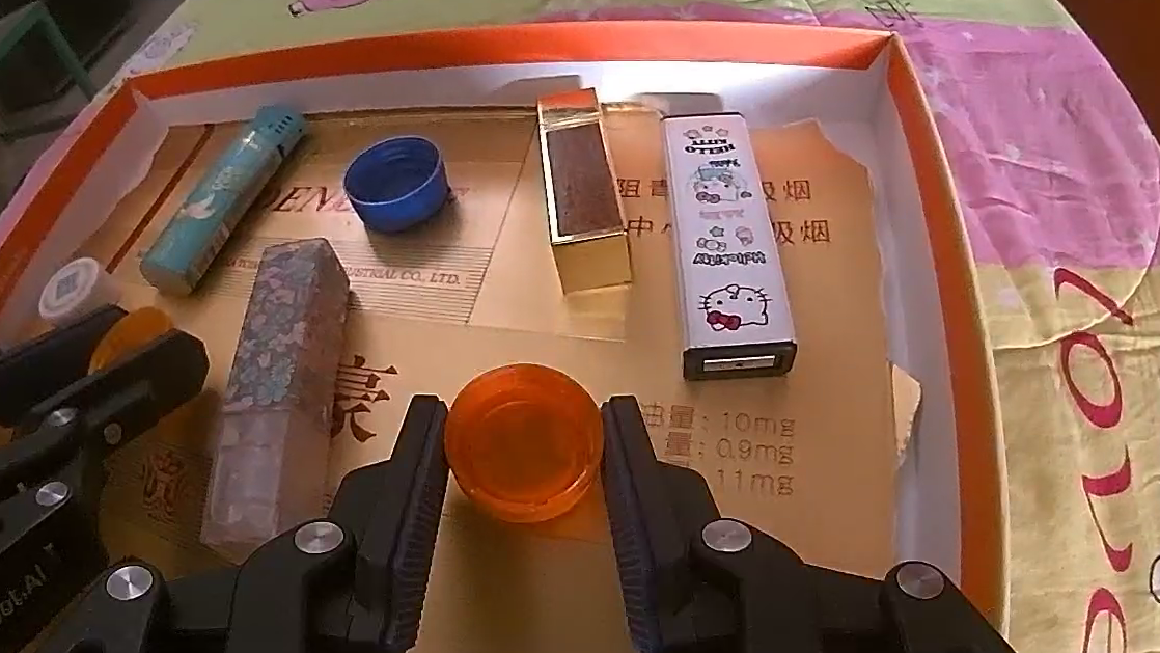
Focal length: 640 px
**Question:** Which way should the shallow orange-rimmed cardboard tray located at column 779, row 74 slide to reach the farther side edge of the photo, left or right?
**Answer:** left

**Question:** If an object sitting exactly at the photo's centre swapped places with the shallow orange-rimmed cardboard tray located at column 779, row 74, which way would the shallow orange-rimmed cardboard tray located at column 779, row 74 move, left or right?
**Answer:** left

